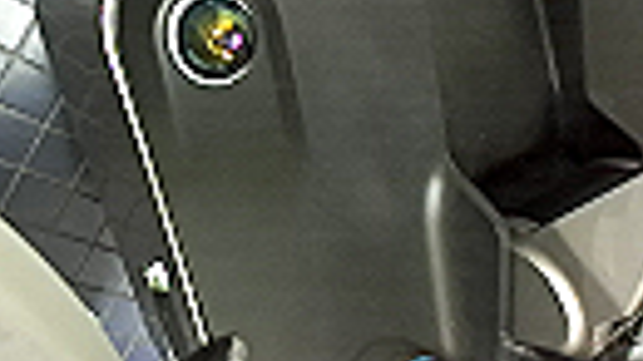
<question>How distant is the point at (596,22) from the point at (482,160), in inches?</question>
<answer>They're about 6.6 in apart.</answer>
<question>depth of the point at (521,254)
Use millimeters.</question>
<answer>Maybe 350 mm.</answer>
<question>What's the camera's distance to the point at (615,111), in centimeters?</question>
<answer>The point at (615,111) sits about 46.9 cm away.</answer>
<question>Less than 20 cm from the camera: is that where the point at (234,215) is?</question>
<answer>no</answer>
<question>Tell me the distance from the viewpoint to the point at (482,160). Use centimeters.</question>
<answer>It's roughly 41.9 cm from the lens.</answer>
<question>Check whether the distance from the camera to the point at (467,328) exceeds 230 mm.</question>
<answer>yes</answer>
